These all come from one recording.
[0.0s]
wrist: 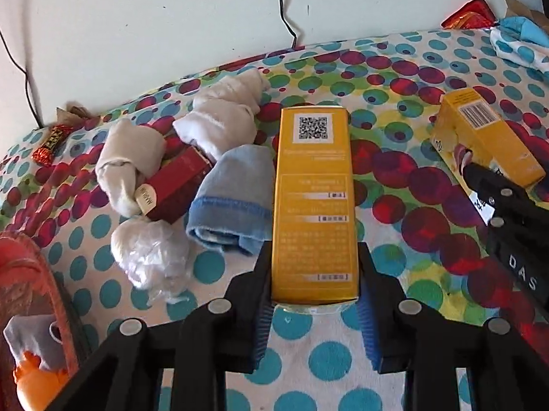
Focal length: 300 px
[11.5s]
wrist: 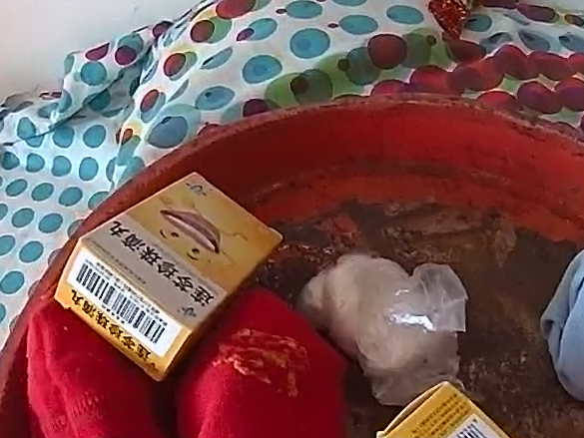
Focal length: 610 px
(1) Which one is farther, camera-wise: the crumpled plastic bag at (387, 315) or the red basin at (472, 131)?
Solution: the red basin
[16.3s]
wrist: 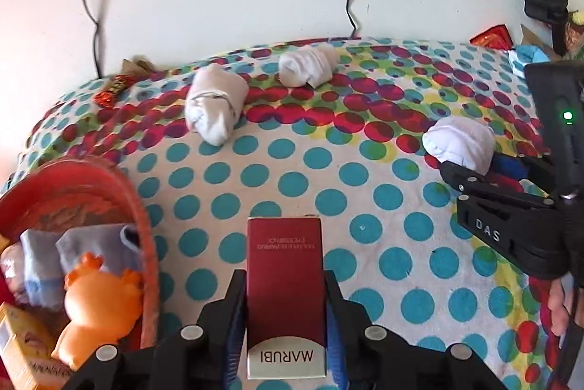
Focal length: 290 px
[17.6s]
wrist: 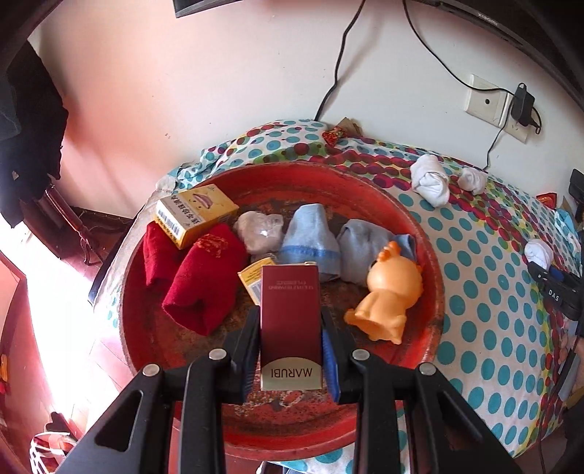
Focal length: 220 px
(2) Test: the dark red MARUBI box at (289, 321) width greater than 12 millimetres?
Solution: yes
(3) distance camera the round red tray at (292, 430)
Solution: around 137 millimetres
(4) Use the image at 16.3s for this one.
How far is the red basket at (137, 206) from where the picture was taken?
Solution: around 187 millimetres
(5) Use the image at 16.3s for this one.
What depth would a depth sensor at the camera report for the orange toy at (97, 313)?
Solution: around 134 millimetres
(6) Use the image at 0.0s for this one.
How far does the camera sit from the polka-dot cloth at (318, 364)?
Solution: around 142 millimetres
